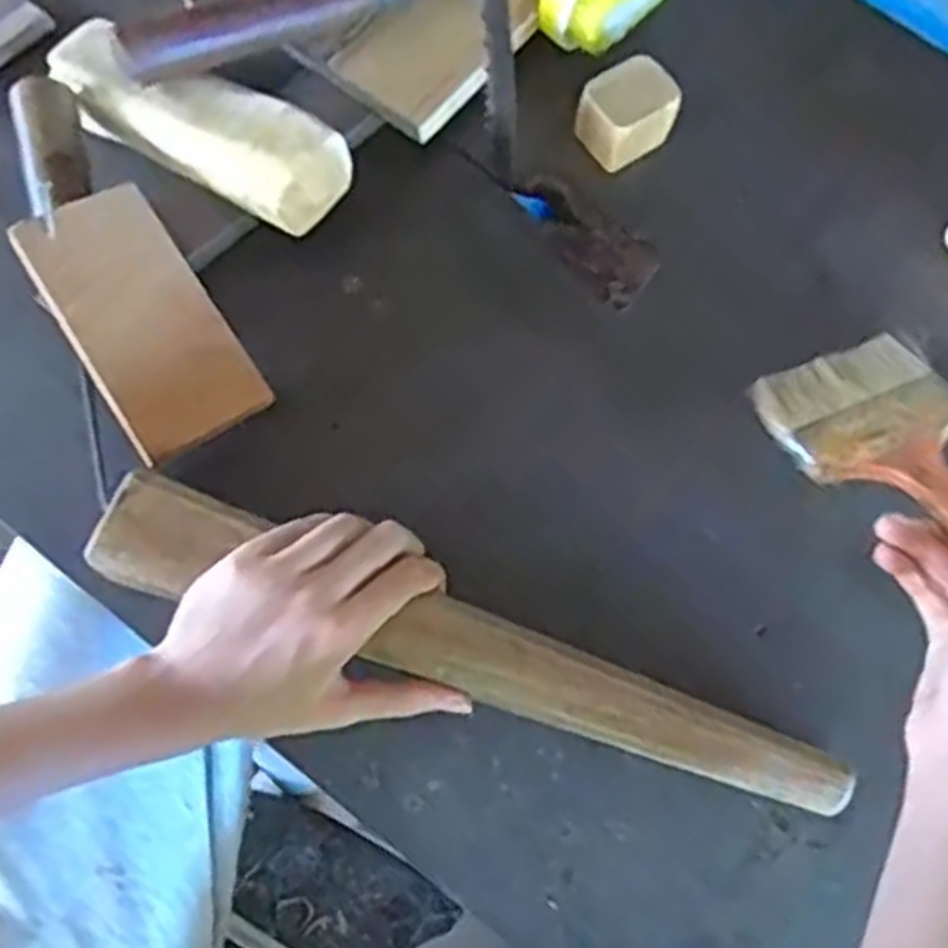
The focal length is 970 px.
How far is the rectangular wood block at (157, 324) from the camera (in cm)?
47.6
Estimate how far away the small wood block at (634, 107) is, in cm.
55.7
